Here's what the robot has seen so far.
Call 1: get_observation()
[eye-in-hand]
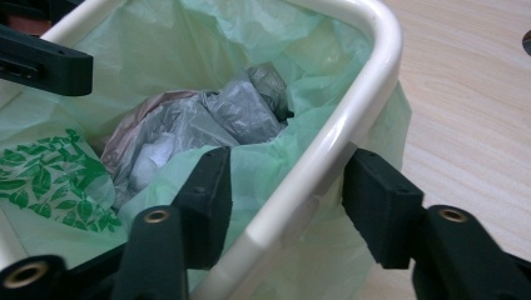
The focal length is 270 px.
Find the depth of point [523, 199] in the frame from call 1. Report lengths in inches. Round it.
7 inches.
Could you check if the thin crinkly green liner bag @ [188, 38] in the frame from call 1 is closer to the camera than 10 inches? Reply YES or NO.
YES.
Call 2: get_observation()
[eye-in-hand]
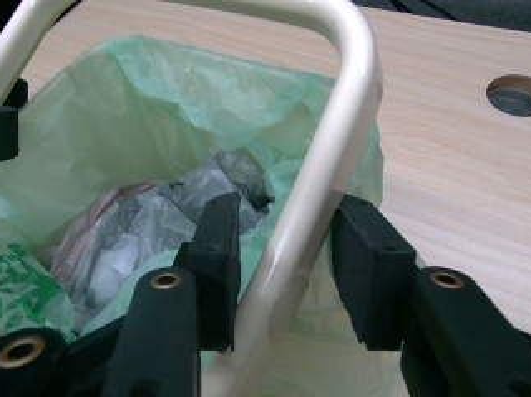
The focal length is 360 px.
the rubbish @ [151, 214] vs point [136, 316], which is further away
The rubbish @ [151, 214].
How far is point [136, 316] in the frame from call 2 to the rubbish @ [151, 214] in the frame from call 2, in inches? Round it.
5 inches.
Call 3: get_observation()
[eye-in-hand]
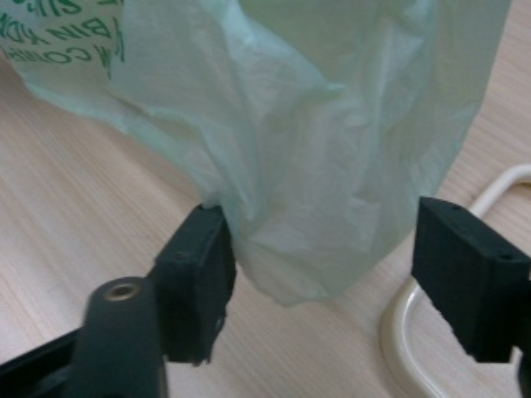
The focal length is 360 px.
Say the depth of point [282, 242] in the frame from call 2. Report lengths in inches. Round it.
3 inches.
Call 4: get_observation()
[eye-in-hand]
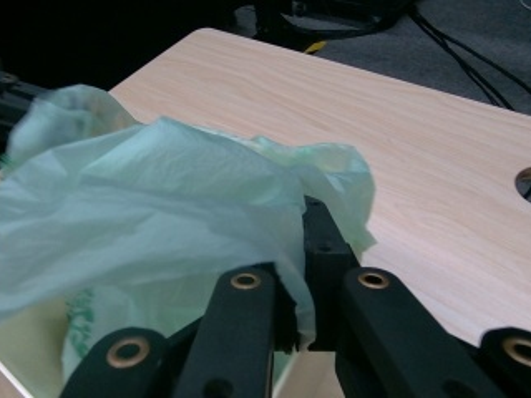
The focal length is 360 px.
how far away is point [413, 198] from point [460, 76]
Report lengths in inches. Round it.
51 inches.
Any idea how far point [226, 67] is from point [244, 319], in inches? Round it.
20 inches.
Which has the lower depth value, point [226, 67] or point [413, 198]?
Point [413, 198].
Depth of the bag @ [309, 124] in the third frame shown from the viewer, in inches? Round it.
4 inches.
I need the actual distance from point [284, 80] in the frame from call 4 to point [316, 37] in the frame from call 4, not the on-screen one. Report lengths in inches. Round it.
53 inches.
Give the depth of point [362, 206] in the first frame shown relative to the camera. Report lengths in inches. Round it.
3 inches.
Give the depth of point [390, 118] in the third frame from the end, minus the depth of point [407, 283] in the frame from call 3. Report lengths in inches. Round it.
5 inches.
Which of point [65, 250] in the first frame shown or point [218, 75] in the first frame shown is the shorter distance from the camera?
Point [65, 250] in the first frame shown.
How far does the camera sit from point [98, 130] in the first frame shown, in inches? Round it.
6 inches.
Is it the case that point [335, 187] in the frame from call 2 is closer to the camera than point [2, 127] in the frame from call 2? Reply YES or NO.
YES.
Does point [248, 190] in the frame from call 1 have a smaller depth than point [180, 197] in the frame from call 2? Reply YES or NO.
YES.
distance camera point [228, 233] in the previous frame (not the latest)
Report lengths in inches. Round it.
4 inches.
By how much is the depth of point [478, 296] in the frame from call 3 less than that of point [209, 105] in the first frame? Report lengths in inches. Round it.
4 inches.
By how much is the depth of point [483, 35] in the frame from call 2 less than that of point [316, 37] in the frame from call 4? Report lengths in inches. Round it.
52 inches.
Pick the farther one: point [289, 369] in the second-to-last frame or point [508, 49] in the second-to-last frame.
Point [508, 49] in the second-to-last frame.
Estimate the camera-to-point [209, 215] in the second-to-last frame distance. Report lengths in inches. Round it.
4 inches.
